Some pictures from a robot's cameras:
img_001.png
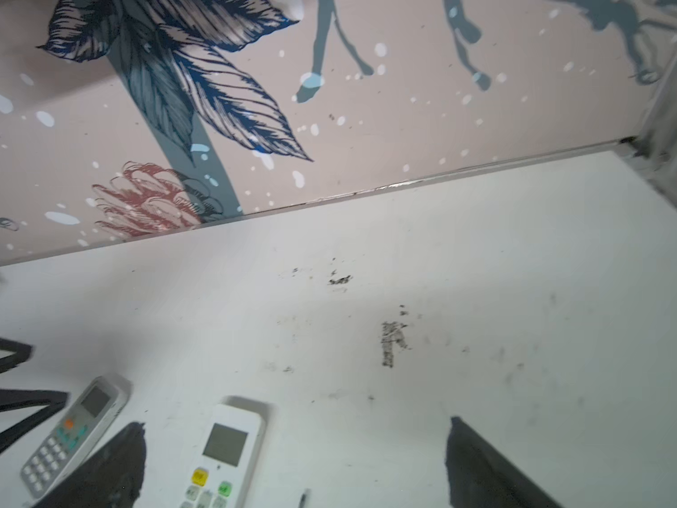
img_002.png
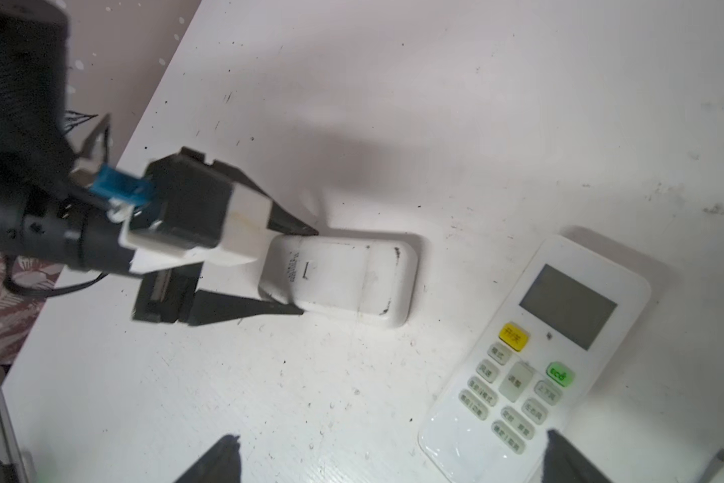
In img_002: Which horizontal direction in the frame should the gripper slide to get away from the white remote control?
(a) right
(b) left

b

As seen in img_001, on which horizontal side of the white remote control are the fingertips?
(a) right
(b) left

a

